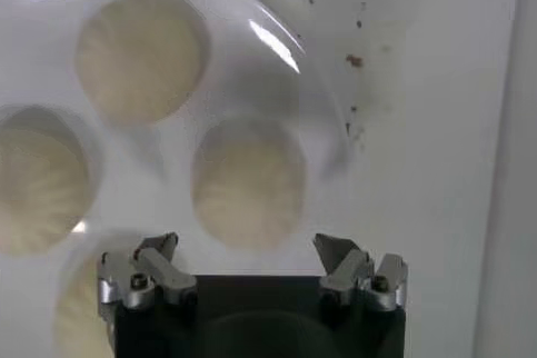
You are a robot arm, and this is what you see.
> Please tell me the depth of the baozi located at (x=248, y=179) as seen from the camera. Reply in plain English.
The baozi located at (x=248, y=179) lies at roughly 27.4 centimeters from the camera.
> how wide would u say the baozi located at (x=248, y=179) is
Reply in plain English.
The span of the baozi located at (x=248, y=179) from edge to edge is 8.5 centimeters.
